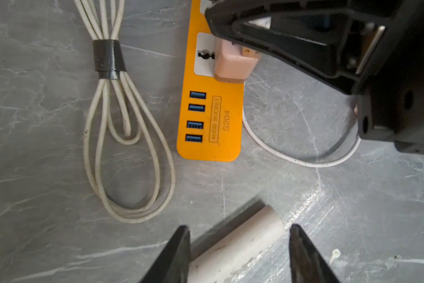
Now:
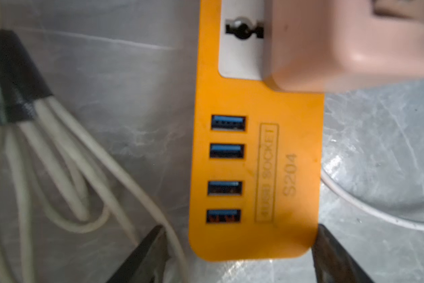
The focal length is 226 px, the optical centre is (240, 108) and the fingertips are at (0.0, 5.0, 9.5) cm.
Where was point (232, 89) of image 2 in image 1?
[200, 80]
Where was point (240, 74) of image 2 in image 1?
[204, 74]
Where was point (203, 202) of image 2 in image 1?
[184, 130]
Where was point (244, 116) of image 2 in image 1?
[205, 92]
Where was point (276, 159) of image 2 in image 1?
[220, 112]
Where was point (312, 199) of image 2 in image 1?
[237, 133]
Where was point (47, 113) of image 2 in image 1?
[123, 78]
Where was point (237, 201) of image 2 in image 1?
[201, 131]
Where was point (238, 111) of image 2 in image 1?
[202, 90]
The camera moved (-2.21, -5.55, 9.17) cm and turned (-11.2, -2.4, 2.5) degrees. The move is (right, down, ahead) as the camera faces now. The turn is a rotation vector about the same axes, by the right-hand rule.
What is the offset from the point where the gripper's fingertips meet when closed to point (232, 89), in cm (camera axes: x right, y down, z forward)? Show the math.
Same point in image 1: (200, 80)
Lens distortion: small, but non-square pixels can throw off triangulation
Estimated depth ≈ 8.2 cm
Right of the camera = (x − centre x) × depth ÷ focal length = (232 − 240) × 8.2 ÷ 226 = -0.3 cm
Down from the camera = (y − centre y) × depth ÷ focal length = (89 − 108) × 8.2 ÷ 226 = -0.7 cm
Offset = (right, down, depth) − fingertips = (-0.3, -0.7, 8.2) − (0.0, 5.0, 9.5) = (-0.3, -5.7, -1.3) cm
Would the fingertips close on that exact spot? no
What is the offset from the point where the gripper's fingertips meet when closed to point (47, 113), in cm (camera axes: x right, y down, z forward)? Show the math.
Same point in image 1: (123, 78)
Lens distortion: small, but non-square pixels can throw off triangulation
Estimated depth ≈ 9.4 cm
Right of the camera = (x − centre x) × depth ÷ focal length = (47 − 240) × 9.4 ÷ 226 = -8.0 cm
Down from the camera = (y − centre y) × depth ÷ focal length = (113 − 108) × 9.4 ÷ 226 = 0.2 cm
Offset = (right, down, depth) − fingertips = (-8.0, 0.2, 9.4) − (0.0, 5.0, 9.5) = (-8.0, -4.8, -0.1) cm
Would the fingertips close on that exact spot? no
